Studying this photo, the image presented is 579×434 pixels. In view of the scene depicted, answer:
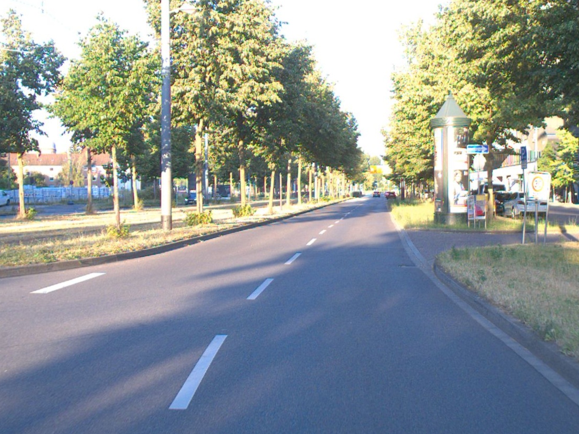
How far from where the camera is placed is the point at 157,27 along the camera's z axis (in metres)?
30.1

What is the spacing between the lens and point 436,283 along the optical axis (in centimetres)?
1454

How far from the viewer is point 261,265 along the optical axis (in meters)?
17.5

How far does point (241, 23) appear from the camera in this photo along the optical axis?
100 feet

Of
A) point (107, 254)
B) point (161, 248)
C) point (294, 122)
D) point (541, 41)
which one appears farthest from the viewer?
point (294, 122)

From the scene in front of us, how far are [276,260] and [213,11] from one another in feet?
47.3

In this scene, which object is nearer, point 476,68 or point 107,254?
point 107,254

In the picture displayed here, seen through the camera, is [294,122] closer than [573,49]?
No

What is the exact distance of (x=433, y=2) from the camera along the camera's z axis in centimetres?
2080

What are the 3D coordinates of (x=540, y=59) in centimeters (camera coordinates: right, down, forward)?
(692, -413, 2300)

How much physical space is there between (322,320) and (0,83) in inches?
1411

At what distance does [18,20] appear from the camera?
43.4 metres

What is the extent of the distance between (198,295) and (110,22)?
12.2 meters

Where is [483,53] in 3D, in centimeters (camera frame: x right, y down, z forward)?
(509, -407, 2193)

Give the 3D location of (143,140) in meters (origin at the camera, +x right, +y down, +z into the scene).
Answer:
(-10.82, -5.43, 63.31)

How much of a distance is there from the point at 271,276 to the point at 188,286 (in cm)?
210

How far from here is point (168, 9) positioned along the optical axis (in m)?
26.6

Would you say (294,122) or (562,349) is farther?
(294,122)

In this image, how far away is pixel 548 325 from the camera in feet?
26.4

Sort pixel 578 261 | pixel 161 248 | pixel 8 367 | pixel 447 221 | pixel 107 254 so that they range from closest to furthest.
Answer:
pixel 8 367
pixel 578 261
pixel 107 254
pixel 161 248
pixel 447 221

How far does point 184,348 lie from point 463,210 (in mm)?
28608

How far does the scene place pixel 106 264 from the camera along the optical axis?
17230 millimetres

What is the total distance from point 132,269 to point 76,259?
1.09 metres
